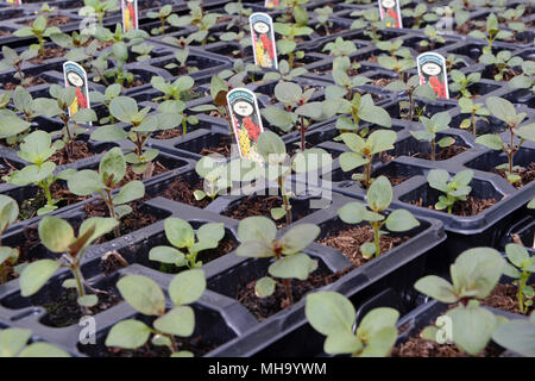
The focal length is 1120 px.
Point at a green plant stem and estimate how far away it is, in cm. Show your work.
Pixel: (284, 199)
Edges: (279, 176), (290, 223)
Size in pixels = √((290 - 279)² + (223 - 176)²) = 48 px
Physical size ≈ 3.1 cm
Distance = focal length · physical size / size in pixels = 1120 · 3.1 / 48 = 72.3 cm
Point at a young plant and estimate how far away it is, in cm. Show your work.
Pixel: (467, 298)
Edges: (459, 348), (476, 248)
Size in pixels = √((476 - 459)² + (348 - 248)²) = 101 px
Physical size ≈ 5.3 cm
Distance = focal length · physical size / size in pixels = 1120 · 5.3 / 101 = 58.8 cm
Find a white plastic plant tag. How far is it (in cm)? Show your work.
Pixel: (245, 120)
Edges: (239, 88), (251, 158)
Size in pixels = √((251 - 239)² + (158 - 88)²) = 71 px
Physical size ≈ 5.2 cm
Distance = focal length · physical size / size in pixels = 1120 · 5.2 / 71 = 82.0 cm
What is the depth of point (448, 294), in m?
0.59
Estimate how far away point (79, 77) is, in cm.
92.7
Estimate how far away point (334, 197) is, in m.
0.77
